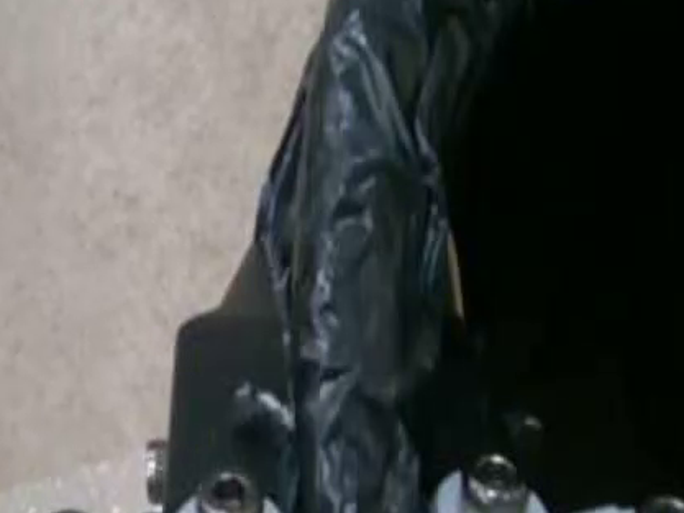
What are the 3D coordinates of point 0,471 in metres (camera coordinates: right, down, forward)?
(-0.202, 0.096, 0.451)

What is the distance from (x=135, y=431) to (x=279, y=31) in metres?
0.26

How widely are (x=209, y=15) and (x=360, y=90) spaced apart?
51.8cm

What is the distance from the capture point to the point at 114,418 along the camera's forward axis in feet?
1.52

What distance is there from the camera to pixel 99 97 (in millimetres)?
584

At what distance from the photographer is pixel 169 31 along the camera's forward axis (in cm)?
61.0

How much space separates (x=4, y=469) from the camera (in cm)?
45.1

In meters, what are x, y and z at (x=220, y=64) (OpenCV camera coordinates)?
(-0.089, -0.105, 0.592)

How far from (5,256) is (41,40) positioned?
15.8 cm

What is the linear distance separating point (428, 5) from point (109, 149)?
18.35 inches

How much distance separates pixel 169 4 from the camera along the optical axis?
2.047 ft

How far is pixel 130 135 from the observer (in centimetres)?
56.5

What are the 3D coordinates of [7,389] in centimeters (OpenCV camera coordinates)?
(-20.7, 6.2, 47.6)

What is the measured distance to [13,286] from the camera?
20.10 inches

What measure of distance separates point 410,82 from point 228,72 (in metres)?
0.48

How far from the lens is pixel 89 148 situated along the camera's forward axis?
0.56 meters

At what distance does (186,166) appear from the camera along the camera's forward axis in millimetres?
550
